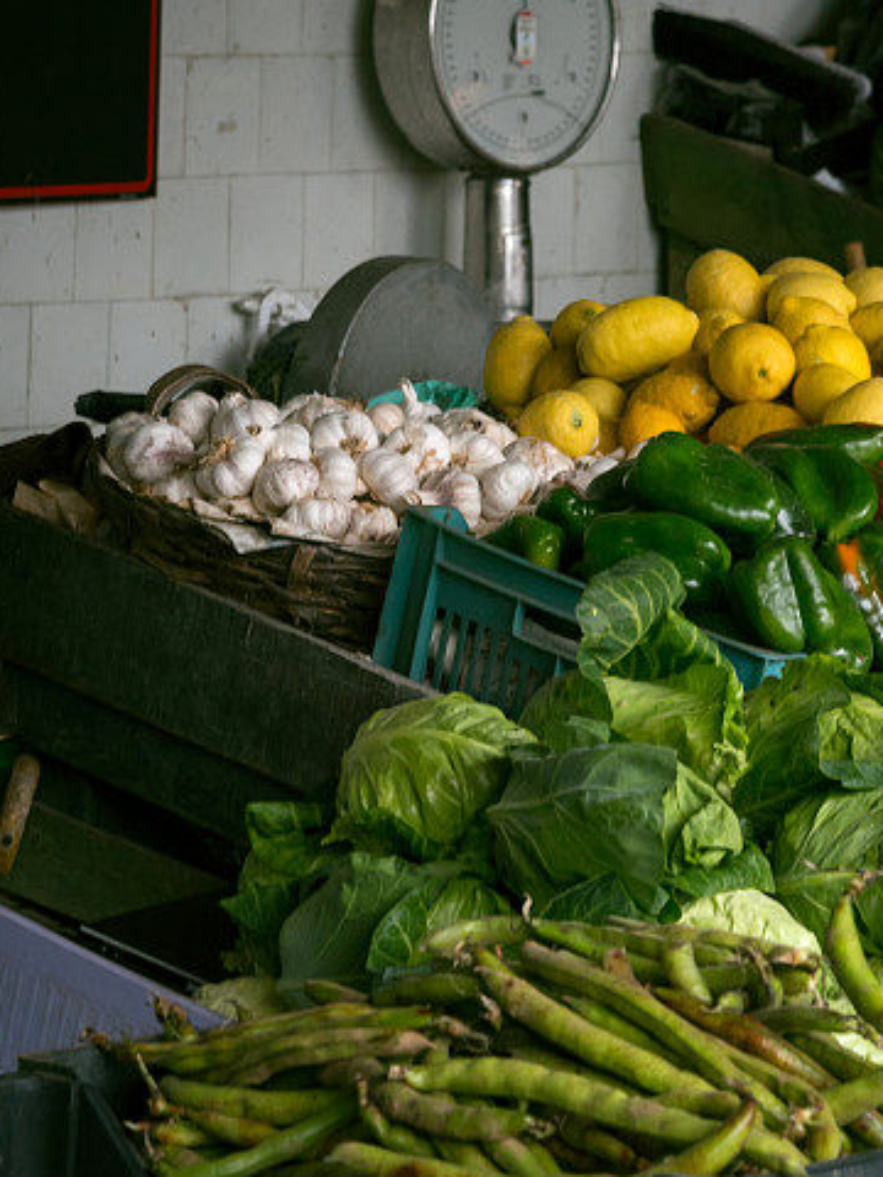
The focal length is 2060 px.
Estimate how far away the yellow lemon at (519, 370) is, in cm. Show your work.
Endpoints: (533, 318), (493, 408)
Actual size ≈ 19.7 cm
Apparent size = √((533 − 493)² + (408 − 318)²) = 98 px
Distance from the camera = focal length × actual size ÷ apparent size = 2060 × 19.7 ÷ 98 = 414.1 cm
